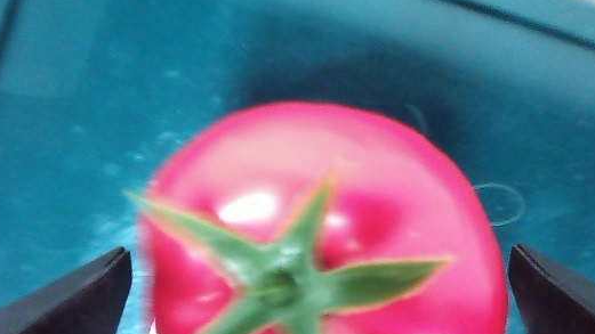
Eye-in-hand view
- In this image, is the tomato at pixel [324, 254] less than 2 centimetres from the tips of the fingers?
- No
